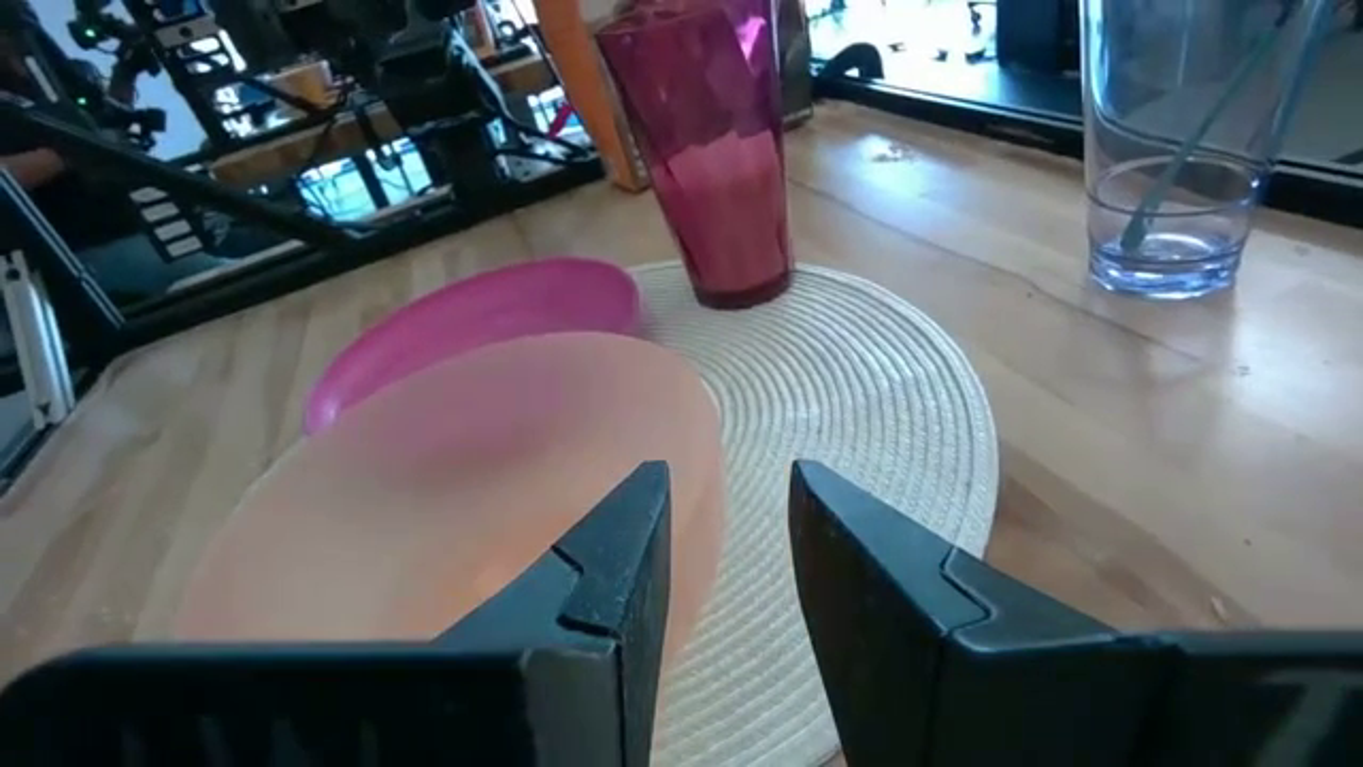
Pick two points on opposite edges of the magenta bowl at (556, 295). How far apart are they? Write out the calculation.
Real size: about 19.8 cm
Edge pixels: (322, 378), (631, 281)
Size in pixels = sqrt((631 - 322)^2 + (378 - 281)^2) = 324 px
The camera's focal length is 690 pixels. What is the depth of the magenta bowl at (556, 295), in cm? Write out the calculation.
Depth = focal length * real size / size in pixels = 690 * 19.8 / 324 = 42.2 cm
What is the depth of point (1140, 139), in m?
0.276
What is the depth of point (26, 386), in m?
0.525
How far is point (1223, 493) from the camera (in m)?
0.222
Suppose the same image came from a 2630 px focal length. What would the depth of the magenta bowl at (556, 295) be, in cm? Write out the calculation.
Depth = focal length * real size / size in pixels = 2630 * 19.8 / 324 = 160.7 cm
